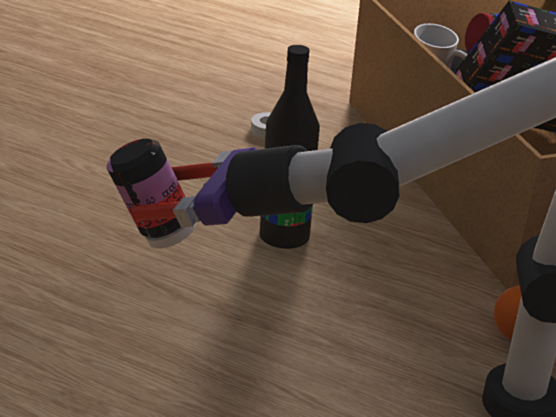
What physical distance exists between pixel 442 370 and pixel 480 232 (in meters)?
0.281

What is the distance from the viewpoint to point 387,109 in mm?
1835

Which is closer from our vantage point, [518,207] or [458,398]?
[458,398]

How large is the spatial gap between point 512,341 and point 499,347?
155 millimetres

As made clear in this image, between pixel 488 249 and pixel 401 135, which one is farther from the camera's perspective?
pixel 488 249

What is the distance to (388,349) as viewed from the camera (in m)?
1.405

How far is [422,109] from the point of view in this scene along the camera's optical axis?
171.0 centimetres

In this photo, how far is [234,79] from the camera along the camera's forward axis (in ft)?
6.718

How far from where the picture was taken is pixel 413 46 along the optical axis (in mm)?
1710

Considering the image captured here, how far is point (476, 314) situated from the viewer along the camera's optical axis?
1478mm

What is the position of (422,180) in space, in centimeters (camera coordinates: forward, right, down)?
(174.3, 23.3, -4.6)

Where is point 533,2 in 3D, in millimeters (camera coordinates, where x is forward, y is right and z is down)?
(2004, 474, -383)

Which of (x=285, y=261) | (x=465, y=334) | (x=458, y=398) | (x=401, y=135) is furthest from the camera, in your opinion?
(x=285, y=261)

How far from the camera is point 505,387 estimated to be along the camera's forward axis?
1300 mm

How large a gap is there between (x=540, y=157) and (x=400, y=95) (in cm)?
41.8

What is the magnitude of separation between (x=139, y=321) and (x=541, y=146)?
0.836m

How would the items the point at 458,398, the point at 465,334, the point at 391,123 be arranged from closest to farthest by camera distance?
the point at 458,398 < the point at 465,334 < the point at 391,123

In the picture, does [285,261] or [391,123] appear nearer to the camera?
[285,261]

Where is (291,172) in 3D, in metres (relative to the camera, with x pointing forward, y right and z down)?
(1.077, 0.013, -0.036)

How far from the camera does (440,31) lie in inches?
72.62

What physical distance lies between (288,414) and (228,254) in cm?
33.8

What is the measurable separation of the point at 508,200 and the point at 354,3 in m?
1.023

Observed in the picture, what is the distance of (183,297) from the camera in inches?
57.96
